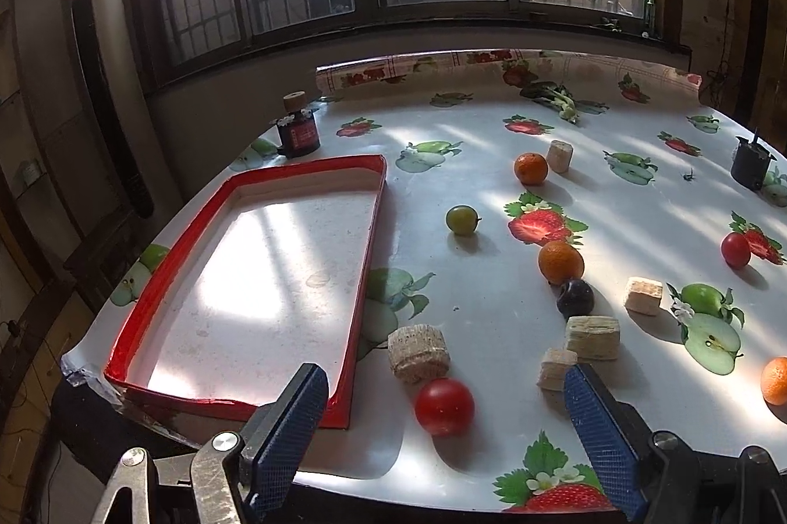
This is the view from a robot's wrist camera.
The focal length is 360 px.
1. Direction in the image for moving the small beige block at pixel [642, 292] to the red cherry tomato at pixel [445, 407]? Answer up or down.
Down
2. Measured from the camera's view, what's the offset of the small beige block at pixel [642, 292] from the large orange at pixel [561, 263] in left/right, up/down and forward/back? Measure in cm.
Right 5.7 cm, then down 2.0 cm, then back 2.0 cm
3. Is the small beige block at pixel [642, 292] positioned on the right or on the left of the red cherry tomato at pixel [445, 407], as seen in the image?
Right
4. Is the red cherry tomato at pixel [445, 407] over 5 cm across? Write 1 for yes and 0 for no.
0
